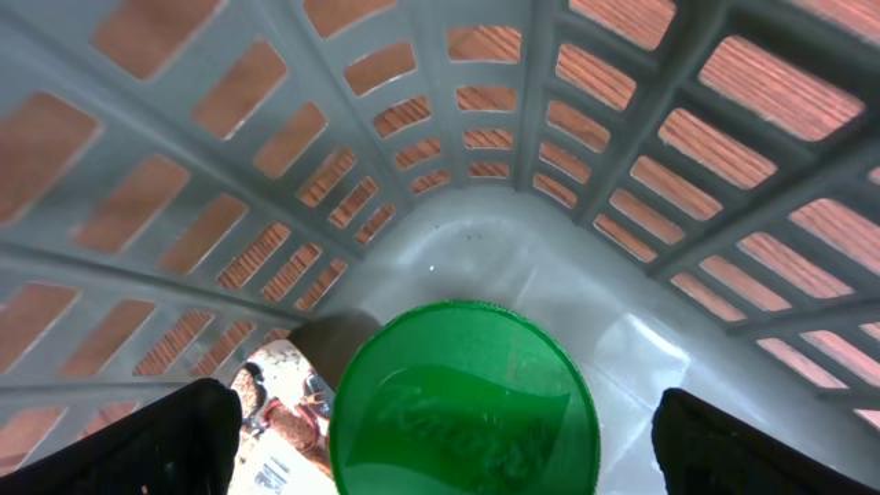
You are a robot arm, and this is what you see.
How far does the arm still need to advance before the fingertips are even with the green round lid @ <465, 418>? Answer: Around 0.8 centimetres to go.
